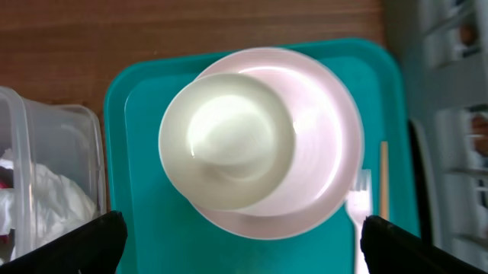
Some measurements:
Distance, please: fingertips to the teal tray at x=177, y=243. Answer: around 19.8 centimetres
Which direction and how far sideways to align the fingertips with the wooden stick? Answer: right by 14.1 centimetres
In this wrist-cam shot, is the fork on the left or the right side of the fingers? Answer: right
